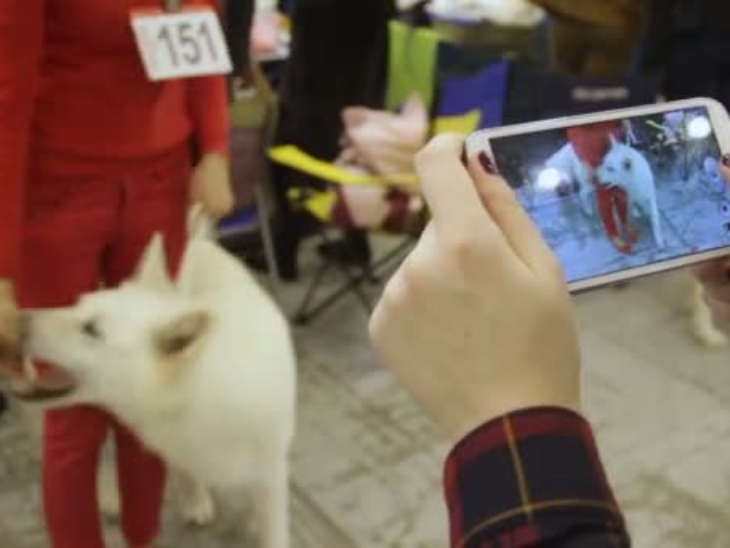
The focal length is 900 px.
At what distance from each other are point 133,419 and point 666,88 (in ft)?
7.10

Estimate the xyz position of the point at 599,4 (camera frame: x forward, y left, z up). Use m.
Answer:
(2.79, -0.72, 0.83)

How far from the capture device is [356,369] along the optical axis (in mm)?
2445

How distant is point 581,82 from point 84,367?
179 cm

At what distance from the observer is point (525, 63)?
296cm

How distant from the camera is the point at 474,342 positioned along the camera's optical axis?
21.0 inches

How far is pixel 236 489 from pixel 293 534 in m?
0.23

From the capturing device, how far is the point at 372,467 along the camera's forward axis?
2.06 meters

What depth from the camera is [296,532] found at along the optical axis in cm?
186

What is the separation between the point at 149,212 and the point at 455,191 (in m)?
0.97

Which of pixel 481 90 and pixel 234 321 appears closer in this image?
pixel 234 321

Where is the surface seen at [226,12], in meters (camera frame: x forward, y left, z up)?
(2.16, 0.33, 0.63)

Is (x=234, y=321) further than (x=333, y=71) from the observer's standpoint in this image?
No

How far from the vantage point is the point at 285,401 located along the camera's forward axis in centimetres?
160

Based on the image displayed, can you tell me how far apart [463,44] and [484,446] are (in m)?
2.81

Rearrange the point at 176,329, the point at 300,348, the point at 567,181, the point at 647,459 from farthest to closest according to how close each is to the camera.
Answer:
the point at 300,348
the point at 647,459
the point at 176,329
the point at 567,181

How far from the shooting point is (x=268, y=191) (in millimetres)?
2786

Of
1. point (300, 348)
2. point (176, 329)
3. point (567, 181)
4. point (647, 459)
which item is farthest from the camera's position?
point (300, 348)

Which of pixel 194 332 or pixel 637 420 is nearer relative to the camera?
pixel 194 332

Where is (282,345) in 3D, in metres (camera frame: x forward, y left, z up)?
(1.63, 0.15, -0.13)

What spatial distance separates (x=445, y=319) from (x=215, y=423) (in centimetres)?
104

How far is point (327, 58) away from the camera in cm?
254

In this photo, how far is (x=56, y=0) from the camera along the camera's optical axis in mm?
1232
